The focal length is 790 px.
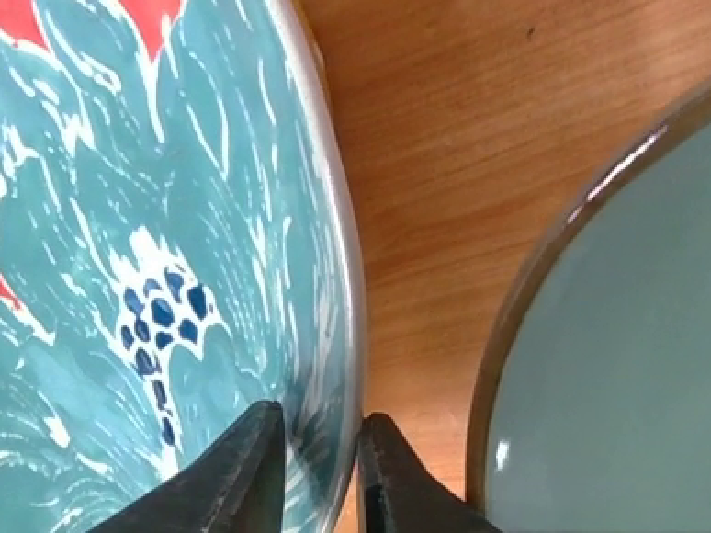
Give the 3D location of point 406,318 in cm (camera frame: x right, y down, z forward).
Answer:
(1.3, 1.4, 20.2)

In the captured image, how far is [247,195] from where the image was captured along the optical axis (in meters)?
0.162

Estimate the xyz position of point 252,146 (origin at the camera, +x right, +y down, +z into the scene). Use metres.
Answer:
(-0.020, -0.023, 0.156)

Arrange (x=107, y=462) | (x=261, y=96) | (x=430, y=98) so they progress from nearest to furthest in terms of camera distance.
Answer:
(x=261, y=96), (x=430, y=98), (x=107, y=462)

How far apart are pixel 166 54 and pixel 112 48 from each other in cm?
1.8

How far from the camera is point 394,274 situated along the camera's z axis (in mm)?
200

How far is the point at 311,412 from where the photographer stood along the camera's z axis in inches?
5.72

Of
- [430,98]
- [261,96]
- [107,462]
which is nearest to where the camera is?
[261,96]

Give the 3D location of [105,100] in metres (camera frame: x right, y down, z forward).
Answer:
(-0.058, -0.038, 0.186)

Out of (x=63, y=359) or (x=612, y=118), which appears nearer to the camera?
(x=612, y=118)

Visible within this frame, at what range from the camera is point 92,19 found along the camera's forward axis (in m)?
0.181

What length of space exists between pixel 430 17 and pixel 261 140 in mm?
51

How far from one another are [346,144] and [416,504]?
0.394ft

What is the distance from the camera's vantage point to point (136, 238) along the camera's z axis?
0.192 metres

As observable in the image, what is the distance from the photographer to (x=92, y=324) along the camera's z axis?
0.684ft

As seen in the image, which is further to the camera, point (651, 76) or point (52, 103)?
point (52, 103)

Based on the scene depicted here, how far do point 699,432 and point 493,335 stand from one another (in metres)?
0.049

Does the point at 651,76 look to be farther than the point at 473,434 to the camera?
No

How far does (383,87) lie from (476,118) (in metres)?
0.025

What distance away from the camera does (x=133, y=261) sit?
0.194 m

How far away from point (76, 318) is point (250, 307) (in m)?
0.068

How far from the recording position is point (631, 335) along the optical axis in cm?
16.6

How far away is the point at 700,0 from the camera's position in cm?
14.6
